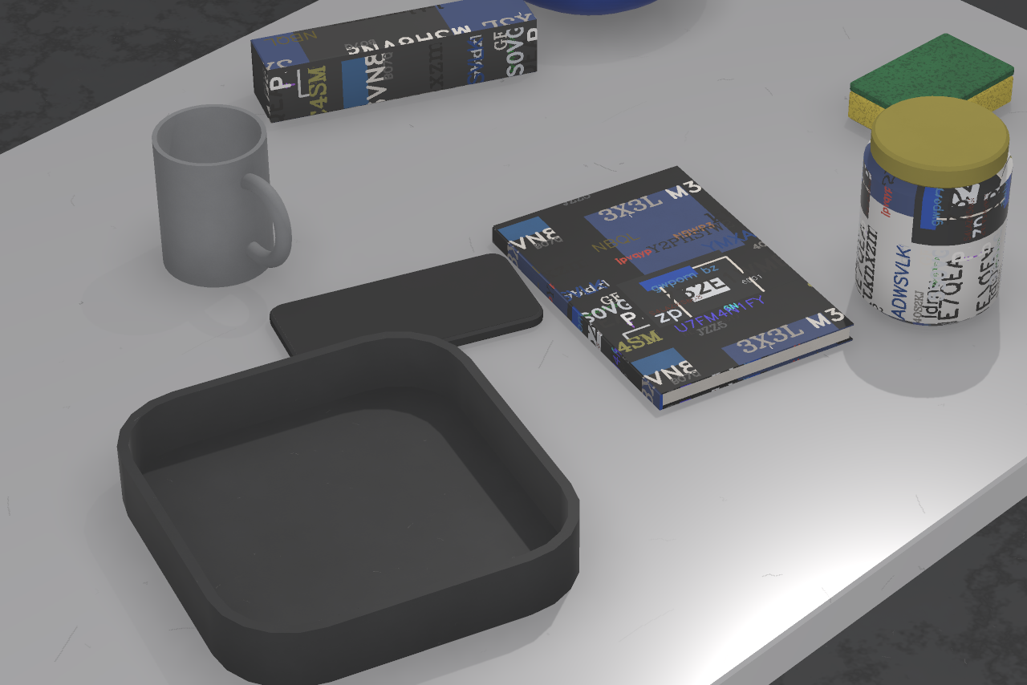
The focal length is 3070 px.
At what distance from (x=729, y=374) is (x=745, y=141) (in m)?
0.256

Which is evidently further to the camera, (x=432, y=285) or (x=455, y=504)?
(x=432, y=285)

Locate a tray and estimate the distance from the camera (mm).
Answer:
(347, 508), 1673 mm

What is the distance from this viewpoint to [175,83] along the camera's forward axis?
2032 mm

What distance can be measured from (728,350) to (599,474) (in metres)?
0.124

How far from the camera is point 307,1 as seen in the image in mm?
3781

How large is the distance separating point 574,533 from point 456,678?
101 mm

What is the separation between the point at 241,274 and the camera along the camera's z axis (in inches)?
72.60

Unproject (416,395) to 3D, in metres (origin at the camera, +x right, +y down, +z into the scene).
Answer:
(-0.056, 0.030, 1.753)

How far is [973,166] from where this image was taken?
174.2cm

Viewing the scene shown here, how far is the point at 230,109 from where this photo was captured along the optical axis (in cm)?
184.4

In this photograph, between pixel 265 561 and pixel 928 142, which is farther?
pixel 928 142

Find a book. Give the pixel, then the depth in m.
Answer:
[671, 286], 1.821 m

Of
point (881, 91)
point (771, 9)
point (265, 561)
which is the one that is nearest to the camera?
point (265, 561)

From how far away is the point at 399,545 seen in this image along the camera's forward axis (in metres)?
1.647

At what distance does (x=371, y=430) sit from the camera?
1.727m

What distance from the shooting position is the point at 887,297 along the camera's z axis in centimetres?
180.0

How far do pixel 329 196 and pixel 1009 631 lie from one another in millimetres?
1145

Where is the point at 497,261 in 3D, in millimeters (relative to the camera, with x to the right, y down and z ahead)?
(-10, -49, 1850)
